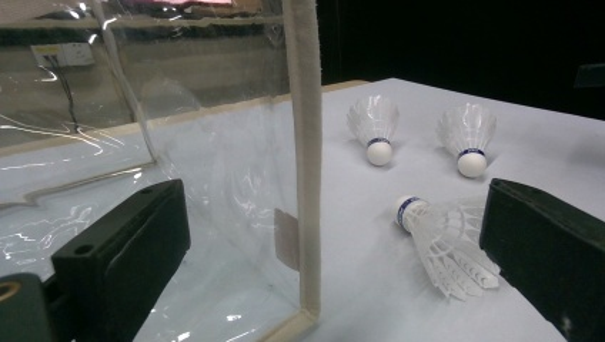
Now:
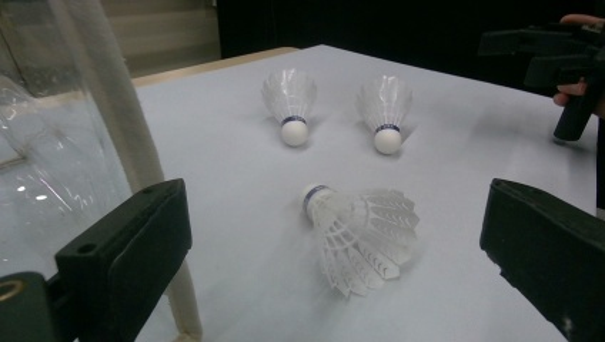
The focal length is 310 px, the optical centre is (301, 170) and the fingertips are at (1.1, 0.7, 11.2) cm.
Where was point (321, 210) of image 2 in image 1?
[418, 218]
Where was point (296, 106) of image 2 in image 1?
[381, 129]
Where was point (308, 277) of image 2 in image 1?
[407, 278]
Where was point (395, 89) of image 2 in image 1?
[480, 115]
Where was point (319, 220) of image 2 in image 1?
[416, 227]
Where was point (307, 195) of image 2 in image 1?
[402, 206]
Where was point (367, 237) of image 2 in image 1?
[462, 247]
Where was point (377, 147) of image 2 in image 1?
[460, 170]
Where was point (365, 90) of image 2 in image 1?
[448, 116]
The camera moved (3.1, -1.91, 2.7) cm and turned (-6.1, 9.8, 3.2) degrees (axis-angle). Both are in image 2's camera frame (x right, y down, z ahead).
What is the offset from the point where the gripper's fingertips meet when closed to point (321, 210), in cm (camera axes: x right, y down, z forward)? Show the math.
In image 1: (418, 218)
Lens distortion: small
Without the rotation = (418, 218) rotated by (6.1, -9.8, -3.2) degrees = (361, 178)
Shift in x = 361 - 321 = 40 px
Pixels from centre = 361 - 301 = 60 px
Depth = (focal length × move right - pixels from centre × move ahead) / shift = (310 × 3.1 - 60 × 2.7) / 40 = (961 - 162) / 40 = 799 / 40 = 20.0 cm
Right of the camera = (x - centre x) × depth / focal length = (321 - 301) × 20.0 / 310 = 1.3 cm
Down from the camera = (y - centre y) × depth / focal length = (210 - 170) × 20.0 / 310 = 2.6 cm
From the fingertips = (right, down, depth) - fingertips = (1.3, 2.6, 20.0) - (1.1, 0.7, 11.2) = (0.2, 1.9, 8.8) cm
If I closed now, would that point be between the fingertips? no
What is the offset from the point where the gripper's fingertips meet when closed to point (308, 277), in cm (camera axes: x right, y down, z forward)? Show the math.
In image 1: (407, 278)
Lens distortion: small
Without the rotation = (407, 278) rotated by (6.1, -9.8, -3.2) degrees = (353, 234)
Shift in x = 353 - 308 = 45 px
Pixels from centre = 353 - 301 = 52 px
Depth = (focal length × move right - pixels from centre × move ahead) / shift = (310 × 3.1 - 52 × 2.7) / 45 = (961 - 140.4) / 45 = 820.6 / 45 = 18.2 cm
Right of the camera = (x - centre x) × depth / focal length = (308 - 301) × 18.2 / 310 = 0.4 cm
Down from the camera = (y - centre y) × depth / focal length = (277 - 170) × 18.2 / 310 = 6.3 cm
From the fingertips = (right, down, depth) - fingertips = (0.4, 6.3, 18.2) - (1.1, 0.7, 11.2) = (-0.7, 5.6, 7.0) cm
If I closed now, would that point be between the fingertips? no
